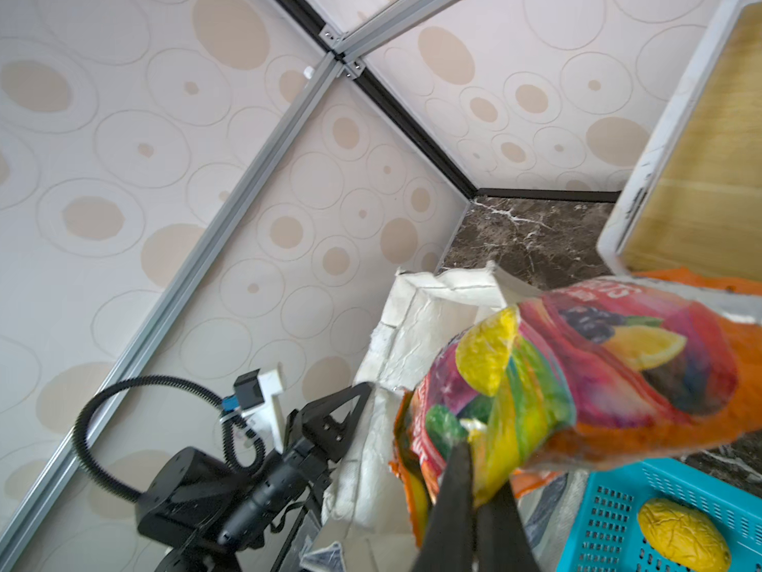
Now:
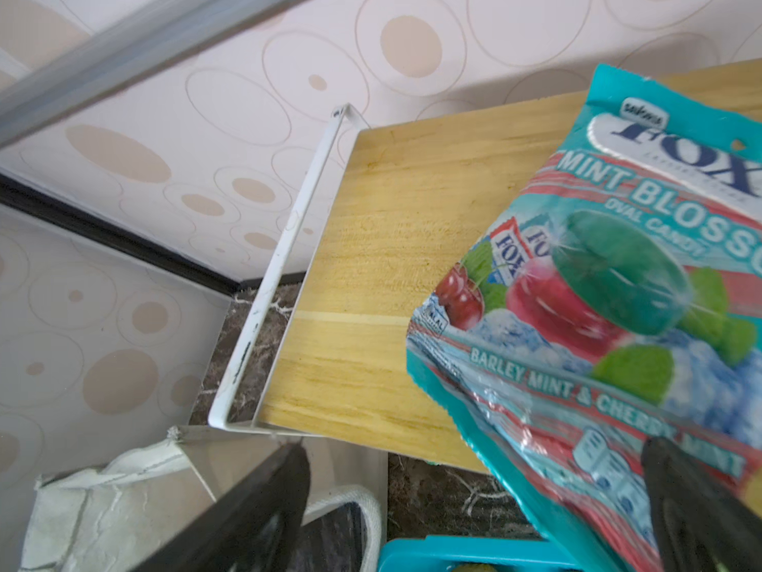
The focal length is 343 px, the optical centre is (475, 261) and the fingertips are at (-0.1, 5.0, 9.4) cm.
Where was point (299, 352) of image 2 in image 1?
[669, 215]
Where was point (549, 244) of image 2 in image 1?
out of view
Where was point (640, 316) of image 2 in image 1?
out of view
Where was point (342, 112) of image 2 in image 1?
out of view
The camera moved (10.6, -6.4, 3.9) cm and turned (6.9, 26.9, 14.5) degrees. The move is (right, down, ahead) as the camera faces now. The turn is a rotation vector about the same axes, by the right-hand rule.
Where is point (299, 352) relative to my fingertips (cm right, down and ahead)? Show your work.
In image 1: (669, 215)
Lens distortion: small
Corrected for the turn = (669, 215) rotated by (-6.9, -26.9, -14.5) degrees = (481, 238)
Disparity in x = 481 − 299 = 182 px
Pixels from centre = 481 − 475 = 6 px
Depth = (focal length × move right − pixels from centre × move ahead) ÷ disparity = (343 × 10.6 − 6 × 3.9) ÷ 182 = (3635.8 − 23.4) ÷ 182 = 3612.4 ÷ 182 = 19.8 cm
Right of the camera ≈ -10.1 cm
Down from the camera ≈ 4.9 cm
From the fingertips = (right, down, depth) − fingertips = (-10.1, 4.9, 19.8) − (-0.1, 5.0, 9.4) = (-10.0, -0.1, 10.4) cm
Is that point where the fingertips would close? no
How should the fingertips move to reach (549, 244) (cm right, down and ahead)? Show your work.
In image 1: out of view, so can't triangulate
Estimated depth ≈ 13.1 cm
Right of the camera = (x − centre x) × depth ÷ focal length = (549 − 475) × 13.1 ÷ 343 = 2.8 cm
Down from the camera = (y − centre y) × depth ÷ focal length = (244 − 261) × 13.1 ÷ 343 = -0.6 cm
From the fingertips = (right, down, depth) − fingertips = (2.8, -0.6, 13.1) − (-0.1, 5.0, 9.4) = (2.9, -5.6, 3.7) cm
Is that point where the fingertips would close? no
